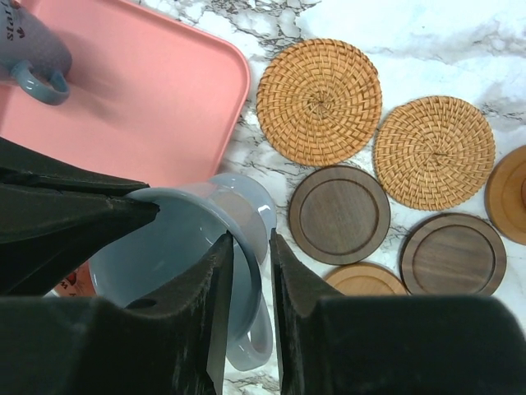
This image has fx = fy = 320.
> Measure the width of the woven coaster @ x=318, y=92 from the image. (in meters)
roughly 0.105 m
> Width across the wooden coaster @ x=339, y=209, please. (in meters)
roughly 0.088 m
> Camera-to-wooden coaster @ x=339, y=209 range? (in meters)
roughly 0.286 m
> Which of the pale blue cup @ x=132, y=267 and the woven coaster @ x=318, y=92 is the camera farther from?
the woven coaster
